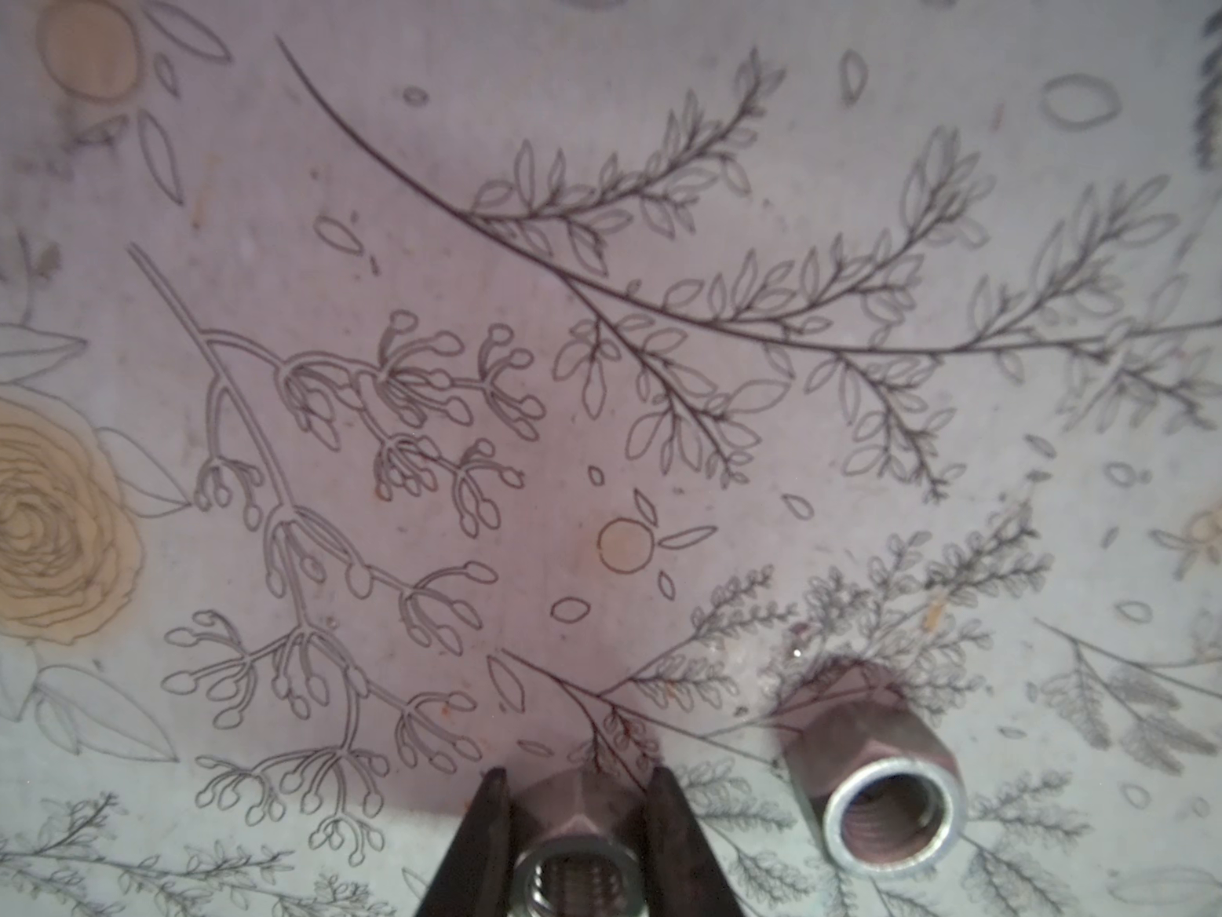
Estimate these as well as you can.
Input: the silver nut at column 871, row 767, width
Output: 2.5cm
